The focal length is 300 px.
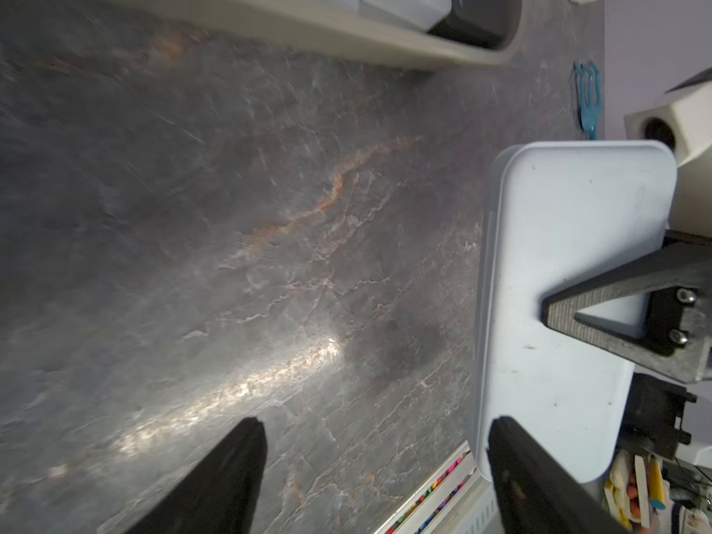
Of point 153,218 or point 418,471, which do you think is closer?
point 153,218

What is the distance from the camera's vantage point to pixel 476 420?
173 mm

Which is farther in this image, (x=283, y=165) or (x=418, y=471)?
(x=418, y=471)

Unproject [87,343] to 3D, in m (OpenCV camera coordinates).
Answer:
(-0.126, 0.034, 0.149)

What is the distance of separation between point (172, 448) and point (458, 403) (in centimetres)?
26.0

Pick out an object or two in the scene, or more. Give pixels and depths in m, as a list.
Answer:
- pale blue lid (556, 208): 0.137 m

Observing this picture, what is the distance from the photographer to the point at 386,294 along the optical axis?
0.251 m

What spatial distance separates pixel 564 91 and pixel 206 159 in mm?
500

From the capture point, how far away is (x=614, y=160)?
13.0 centimetres

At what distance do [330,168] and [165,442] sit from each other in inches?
7.20

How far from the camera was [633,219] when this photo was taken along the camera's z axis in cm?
13.6

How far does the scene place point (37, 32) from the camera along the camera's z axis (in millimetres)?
133

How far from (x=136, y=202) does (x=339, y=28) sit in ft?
0.420

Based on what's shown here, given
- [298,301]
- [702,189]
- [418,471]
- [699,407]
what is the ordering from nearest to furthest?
1. [702,189]
2. [298,301]
3. [418,471]
4. [699,407]

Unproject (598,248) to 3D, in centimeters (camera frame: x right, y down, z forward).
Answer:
(11.9, -0.9, 14.1)

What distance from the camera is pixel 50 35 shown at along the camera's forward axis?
0.135 m

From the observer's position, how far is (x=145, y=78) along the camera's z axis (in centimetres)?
15.3

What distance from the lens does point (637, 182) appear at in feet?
0.431
